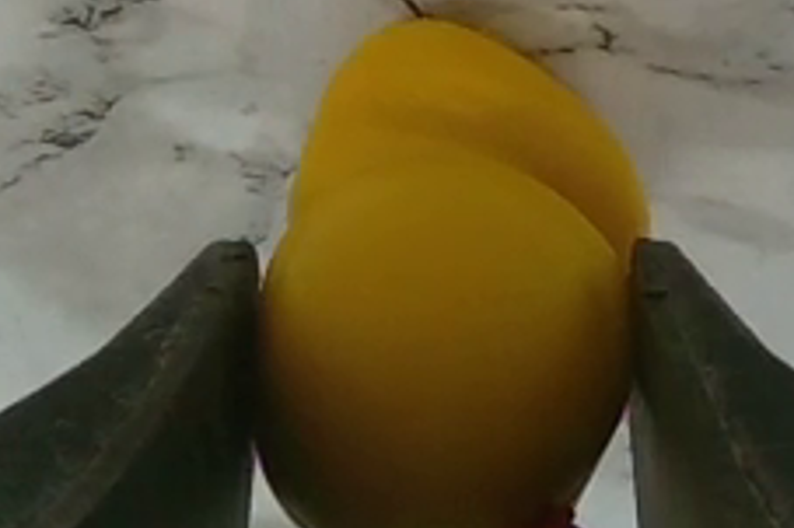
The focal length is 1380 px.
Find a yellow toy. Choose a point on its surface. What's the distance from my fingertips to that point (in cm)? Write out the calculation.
Where the fingertips would meet: at (449, 280), depth ≈ 14.9 cm
Yellow toy: at (445, 291), depth ≈ 12.7 cm
Ahead = object depth - fingertip depth = 12.7 - 14.9 = -2.2 cm
Right of the fingertips ≈ 0.1 cm
Down from the fingertips ≈ -0.2 cm
Total distance = √(ahead² + right² + down²) = √((-2.2)² + 0.1² + (-0.2)²) = 2.2 cm
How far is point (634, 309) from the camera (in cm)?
13.6
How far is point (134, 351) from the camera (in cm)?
11.1
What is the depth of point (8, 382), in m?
0.205
